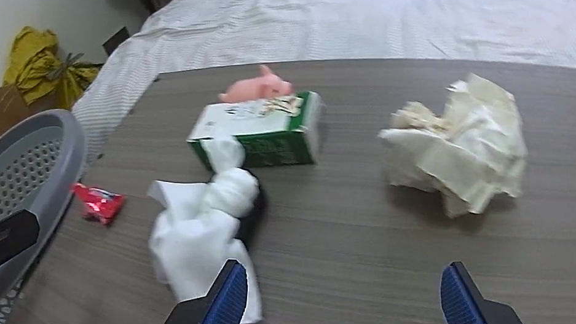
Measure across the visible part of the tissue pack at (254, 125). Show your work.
Real size ≈ 4.2 cm
Edges: (253, 101), (257, 166)
Size in the image = √((257 - 253)² + (166 - 101)²) = 65 px
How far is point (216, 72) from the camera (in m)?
0.33
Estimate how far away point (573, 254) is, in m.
0.16
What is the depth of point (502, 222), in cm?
18.0
